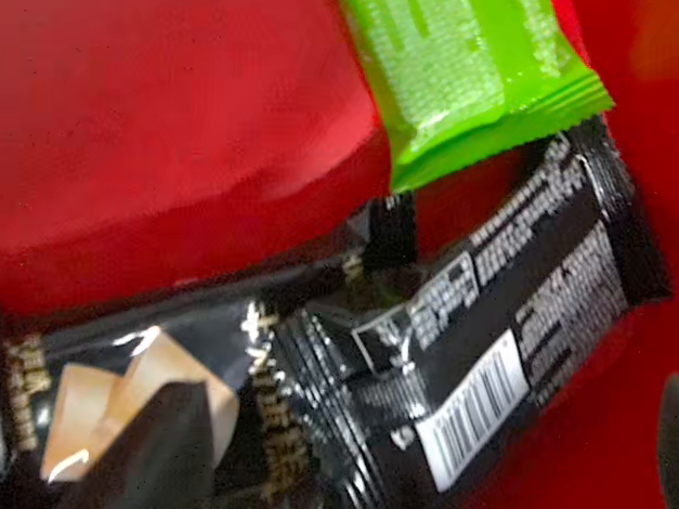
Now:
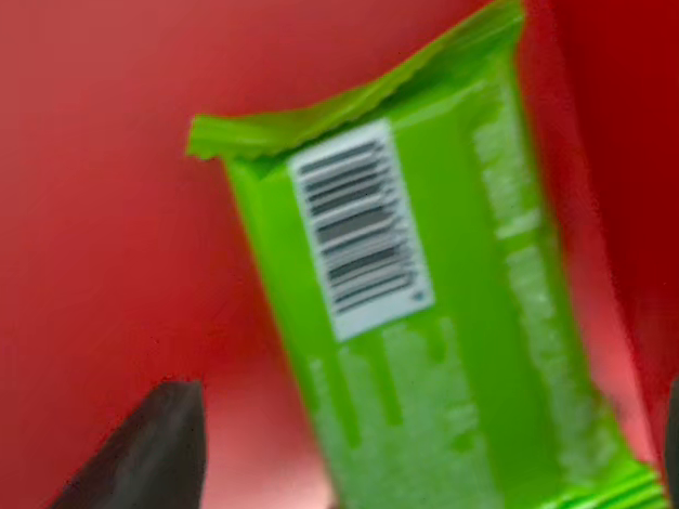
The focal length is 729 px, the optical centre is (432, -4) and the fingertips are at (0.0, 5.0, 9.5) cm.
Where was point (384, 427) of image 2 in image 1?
[418, 38]
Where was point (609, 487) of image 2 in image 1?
[569, 82]
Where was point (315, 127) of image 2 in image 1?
out of view
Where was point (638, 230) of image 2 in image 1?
out of view
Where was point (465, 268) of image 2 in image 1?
out of view
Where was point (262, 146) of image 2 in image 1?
out of view
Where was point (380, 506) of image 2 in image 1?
[421, 88]
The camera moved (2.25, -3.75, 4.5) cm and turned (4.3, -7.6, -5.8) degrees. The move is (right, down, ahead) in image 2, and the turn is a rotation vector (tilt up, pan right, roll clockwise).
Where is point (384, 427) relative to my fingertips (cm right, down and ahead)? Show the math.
Same point in image 1: (418, 38)
Lens distortion: small
With the camera's turn undone = (418, 38) rotated by (-4.3, 7.6, 5.8) degrees = (508, 97)
Parallax in y = 97 - 427 = -330 px
Pixels from centre = 97 - (-4) = 101 px
Depth = (focal length × move down - pixels from centre × move ahead) / parallax = (729 × (-3.75) - 101 × 4.5) / (-330) = (-2733.75 - 454.5) / (-330) = -3188.25 / (-330) = 9.7 cm
Right of the camera ≈ -0.6 cm
Down from the camera ≈ 5.3 cm
Offset = (right, down, depth) - fingertips = (-0.6, 5.3, 9.7) - (0.0, 5.0, 9.5) = (-0.6, 0.3, 0.2) cm
Between the fingers? yes
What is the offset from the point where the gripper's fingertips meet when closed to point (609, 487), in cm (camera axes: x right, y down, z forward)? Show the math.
Same point in image 1: (569, 82)
Lens distortion: small
With the camera's turn undone = (569, 82) rotated by (-4.3, 7.6, 5.8) degrees = (662, 161)
Parallax in y = 161 - 487 = -326 px
Pixels from centre = 161 - (-4) = 165 px
Depth = (focal length × move down - pixels from centre × move ahead) / parallax = (729 × (-3.75) - 165 × 4.5) / (-326) = (-2733.75 - 742.5) / (-326) = -3476.25 / (-326) = 10.7 cm
Right of the camera ≈ 2.6 cm
Down from the camera ≈ 6.8 cm
Offset = (right, down, depth) - fingertips = (2.6, 6.8, 10.7) - (0.0, 5.0, 9.5) = (2.6, 1.8, 1.2) cm
Between the fingers? no
